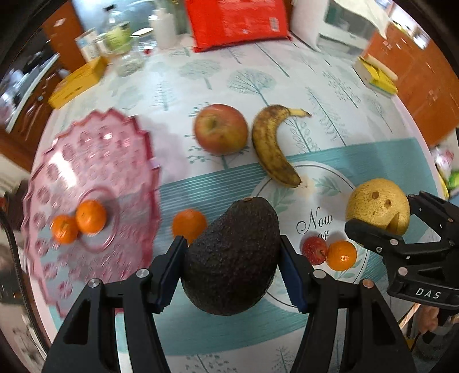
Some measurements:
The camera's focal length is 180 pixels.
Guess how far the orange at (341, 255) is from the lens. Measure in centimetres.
16.5 centimetres
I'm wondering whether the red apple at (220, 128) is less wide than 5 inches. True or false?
True
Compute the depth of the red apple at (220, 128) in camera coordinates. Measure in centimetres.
18.8 centimetres
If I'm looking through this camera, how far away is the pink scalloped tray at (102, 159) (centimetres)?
20.8 centimetres
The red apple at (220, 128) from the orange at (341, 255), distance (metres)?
0.202 metres
